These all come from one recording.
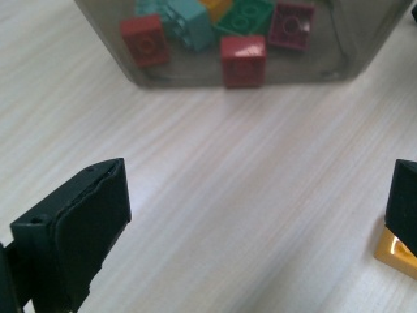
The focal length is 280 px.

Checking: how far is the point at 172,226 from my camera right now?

Roughly 7.2in from the viewpoint.

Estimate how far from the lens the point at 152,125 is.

8.7in, roughly.

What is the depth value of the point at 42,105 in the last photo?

Approximately 9.6in.

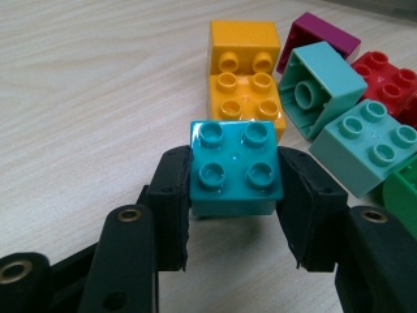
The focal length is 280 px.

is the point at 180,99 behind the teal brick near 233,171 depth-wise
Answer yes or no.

yes

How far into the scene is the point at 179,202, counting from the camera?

Roughly 2.8in from the viewpoint.

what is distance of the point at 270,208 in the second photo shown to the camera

3.6in, roughly.

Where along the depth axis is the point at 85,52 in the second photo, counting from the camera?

Looks like 6.5in.

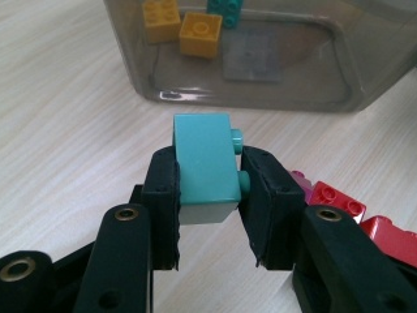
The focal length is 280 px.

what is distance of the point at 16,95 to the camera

Roughly 8.7in from the viewpoint.

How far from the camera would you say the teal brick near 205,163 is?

3.7in, roughly.

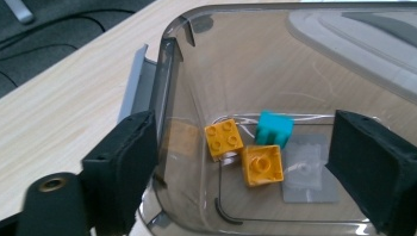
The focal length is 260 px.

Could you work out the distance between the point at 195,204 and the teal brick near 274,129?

About 3.8in.

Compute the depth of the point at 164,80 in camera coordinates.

About 6.5in from the camera.

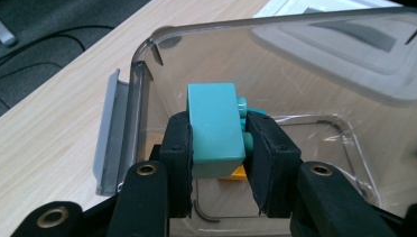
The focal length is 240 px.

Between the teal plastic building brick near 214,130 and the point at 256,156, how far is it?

The distance is about 0.7in.

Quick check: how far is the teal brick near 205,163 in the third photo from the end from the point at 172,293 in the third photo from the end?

4.1in

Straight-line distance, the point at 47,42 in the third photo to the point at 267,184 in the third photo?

~10.5in

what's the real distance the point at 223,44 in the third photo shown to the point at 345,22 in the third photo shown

Around 2.6in.

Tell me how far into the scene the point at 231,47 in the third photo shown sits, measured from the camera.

Estimated at 6.8in.

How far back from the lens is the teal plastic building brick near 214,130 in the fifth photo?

Roughly 3.8in.

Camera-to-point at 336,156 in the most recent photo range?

It's about 10.6in away.

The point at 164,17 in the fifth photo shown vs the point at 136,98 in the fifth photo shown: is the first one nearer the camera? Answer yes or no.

no

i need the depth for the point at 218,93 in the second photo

Looks like 5.1in.

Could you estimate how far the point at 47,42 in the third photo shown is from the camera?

Depth: 10.0in.

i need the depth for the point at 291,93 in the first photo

Its depth is about 8.7in.

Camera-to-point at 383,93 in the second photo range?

Somewhere near 5.1in.

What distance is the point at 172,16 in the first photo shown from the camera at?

That's 6.5in.

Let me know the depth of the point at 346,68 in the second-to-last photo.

It's roughly 9.2in from the lens.

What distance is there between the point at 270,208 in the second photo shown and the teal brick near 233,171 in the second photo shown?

0.7in

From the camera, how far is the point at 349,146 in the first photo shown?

Approximately 7.6in.

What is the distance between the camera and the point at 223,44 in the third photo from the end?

The point at 223,44 in the third photo from the end sits about 6.7in away.

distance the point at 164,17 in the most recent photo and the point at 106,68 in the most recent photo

Straight line: 5.1in.

